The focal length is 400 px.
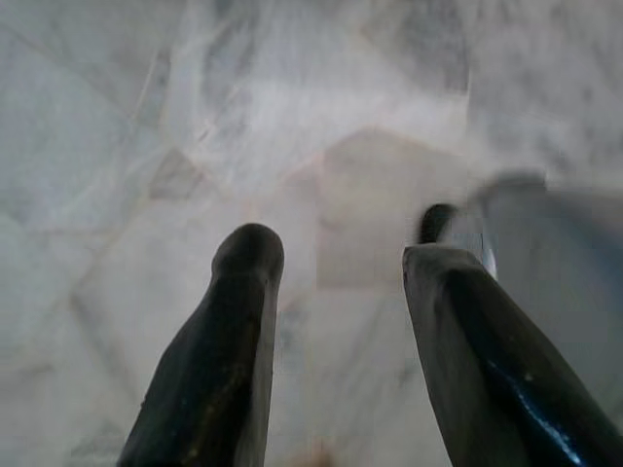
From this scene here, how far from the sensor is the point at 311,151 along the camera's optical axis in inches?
24.29

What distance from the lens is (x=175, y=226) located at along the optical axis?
25.59 inches

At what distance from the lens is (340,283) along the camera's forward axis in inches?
24.66

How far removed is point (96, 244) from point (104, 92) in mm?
254

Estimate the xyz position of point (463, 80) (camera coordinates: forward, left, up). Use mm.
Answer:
(590, -222, 228)

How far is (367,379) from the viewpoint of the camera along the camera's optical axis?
63.4 centimetres

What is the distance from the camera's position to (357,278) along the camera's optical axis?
0.623 meters

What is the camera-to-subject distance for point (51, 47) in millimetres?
659

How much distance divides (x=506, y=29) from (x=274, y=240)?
2.097ft

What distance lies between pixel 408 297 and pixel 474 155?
55.5 centimetres

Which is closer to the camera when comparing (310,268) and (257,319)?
(257,319)

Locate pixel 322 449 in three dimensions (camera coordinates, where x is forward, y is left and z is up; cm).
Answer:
(65.5, -1.2, -36.1)

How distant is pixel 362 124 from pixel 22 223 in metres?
0.611

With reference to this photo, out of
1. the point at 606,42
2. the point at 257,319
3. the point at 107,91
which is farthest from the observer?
the point at 107,91

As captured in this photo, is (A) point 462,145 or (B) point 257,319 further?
(A) point 462,145

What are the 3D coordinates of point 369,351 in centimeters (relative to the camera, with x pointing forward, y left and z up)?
(63.0, -8.6, -19.1)

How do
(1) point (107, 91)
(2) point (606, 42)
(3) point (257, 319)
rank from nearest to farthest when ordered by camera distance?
(3) point (257, 319), (2) point (606, 42), (1) point (107, 91)

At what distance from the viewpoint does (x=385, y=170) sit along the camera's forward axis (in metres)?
0.608

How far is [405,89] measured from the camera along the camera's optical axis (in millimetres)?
599

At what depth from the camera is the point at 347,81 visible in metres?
0.606

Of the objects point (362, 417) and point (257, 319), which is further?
point (362, 417)

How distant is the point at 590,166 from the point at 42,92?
0.887 m

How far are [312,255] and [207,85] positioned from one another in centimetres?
32.0
